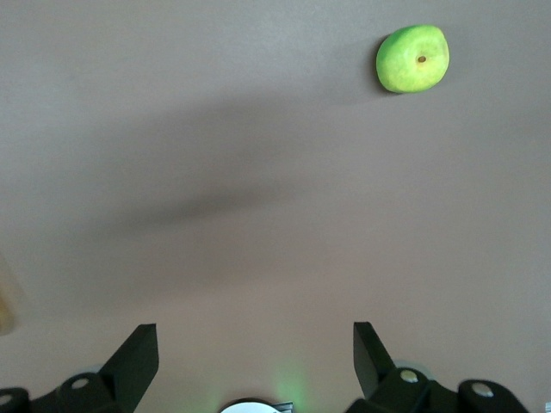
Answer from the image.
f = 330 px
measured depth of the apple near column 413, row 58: 39 cm
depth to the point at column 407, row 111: 47 cm
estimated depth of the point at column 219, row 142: 48 cm
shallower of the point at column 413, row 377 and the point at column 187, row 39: The point at column 413, row 377
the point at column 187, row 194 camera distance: 50 cm
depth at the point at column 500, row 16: 43 cm
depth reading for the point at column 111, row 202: 50 cm
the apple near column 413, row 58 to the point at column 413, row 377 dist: 39 cm
